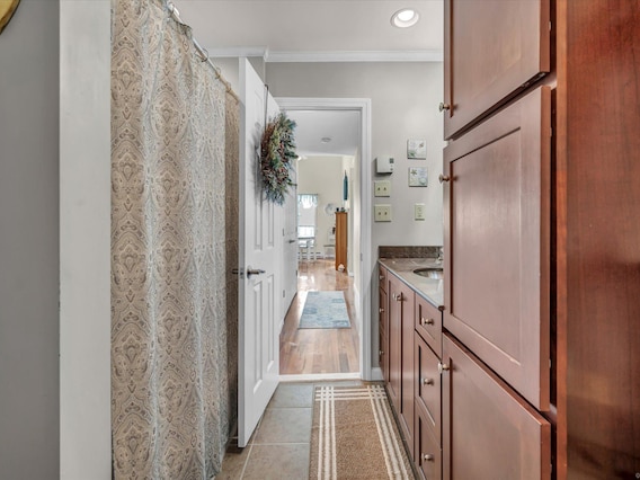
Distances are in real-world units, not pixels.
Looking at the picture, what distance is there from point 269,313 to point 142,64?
1603 millimetres

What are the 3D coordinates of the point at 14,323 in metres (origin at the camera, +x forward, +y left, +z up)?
(0.76, 0.64, -0.18)

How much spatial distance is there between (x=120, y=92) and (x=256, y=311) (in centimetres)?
128

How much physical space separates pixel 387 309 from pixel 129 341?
1.57 m

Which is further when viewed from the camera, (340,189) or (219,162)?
(340,189)

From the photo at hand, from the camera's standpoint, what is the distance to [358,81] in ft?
8.69

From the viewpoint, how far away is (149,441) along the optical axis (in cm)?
115

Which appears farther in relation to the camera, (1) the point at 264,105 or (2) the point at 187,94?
(1) the point at 264,105

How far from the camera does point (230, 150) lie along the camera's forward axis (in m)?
2.00

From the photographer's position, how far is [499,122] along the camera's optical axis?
0.70m

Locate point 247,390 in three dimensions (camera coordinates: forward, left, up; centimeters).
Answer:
(183, 38, -79)

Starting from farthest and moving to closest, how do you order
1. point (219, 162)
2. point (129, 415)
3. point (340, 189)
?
point (340, 189), point (219, 162), point (129, 415)

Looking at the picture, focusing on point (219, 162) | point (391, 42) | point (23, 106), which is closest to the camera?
point (23, 106)

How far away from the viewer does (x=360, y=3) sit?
205 centimetres

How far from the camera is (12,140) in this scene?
0.76 meters

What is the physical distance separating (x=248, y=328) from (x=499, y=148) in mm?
1521

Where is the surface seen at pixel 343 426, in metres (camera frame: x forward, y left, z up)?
(2.04, -0.14, -1.11)

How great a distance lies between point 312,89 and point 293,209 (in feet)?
8.22

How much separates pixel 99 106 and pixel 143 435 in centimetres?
100

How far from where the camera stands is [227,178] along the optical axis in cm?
197

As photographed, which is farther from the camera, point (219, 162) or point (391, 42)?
point (391, 42)

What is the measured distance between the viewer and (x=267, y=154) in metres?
2.04

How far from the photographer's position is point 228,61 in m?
2.65
